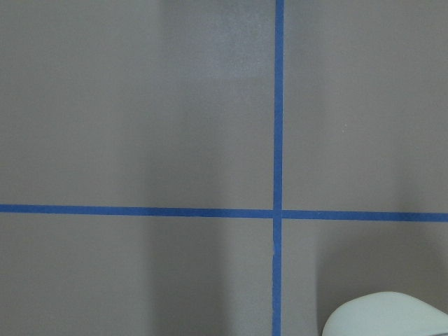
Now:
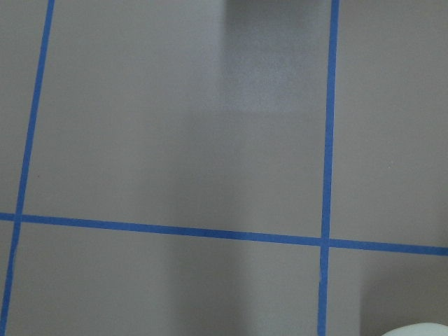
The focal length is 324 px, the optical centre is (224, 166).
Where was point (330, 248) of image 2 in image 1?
[283, 220]
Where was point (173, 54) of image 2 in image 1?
[108, 19]
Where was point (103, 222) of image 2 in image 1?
[44, 206]
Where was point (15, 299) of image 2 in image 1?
out of view
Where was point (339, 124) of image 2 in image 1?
[289, 88]
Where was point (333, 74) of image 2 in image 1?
[281, 34]
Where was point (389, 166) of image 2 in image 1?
[342, 131]
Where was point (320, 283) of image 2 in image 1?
[273, 256]
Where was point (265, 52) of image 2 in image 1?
[208, 12]
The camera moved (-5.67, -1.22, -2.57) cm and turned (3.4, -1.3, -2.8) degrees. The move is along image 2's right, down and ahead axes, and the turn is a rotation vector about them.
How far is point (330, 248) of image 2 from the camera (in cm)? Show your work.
In image 1: (283, 220)
Lens distortion: small
Corrected for the turn = (283, 220) rotated by (-3.4, 1.3, 2.8) degrees = (288, 243)
Disparity in x = 288 - 330 = -42 px
Pixels from centre = 288 - 224 = 64 px
Depth = (focal length * move right - pixels from centre * move ahead) / disparity = (324 * (-5.67) - 64 * (-2.57)) / (-42) = (-1837.08 - (-164.48)) / (-42) = -1672.6 / (-42) = 39.8 cm
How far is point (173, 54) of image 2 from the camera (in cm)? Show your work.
In image 1: (108, 19)
Lens distortion: small
Corrected for the turn = (108, 19) rotated by (-3.4, 1.3, 2.8) degrees = (126, 38)
Disparity in x = 126 - 173 = -47 px
Pixels from centre = 126 - 224 = -98 px
Depth = (focal length * move right - pixels from centre * move ahead) / disparity = (324 * (-5.67) - (-98) * (-2.57)) / (-47) = (-1837.08 - 251.86) / (-47) = -2088.94 / (-47) = 44.4 cm
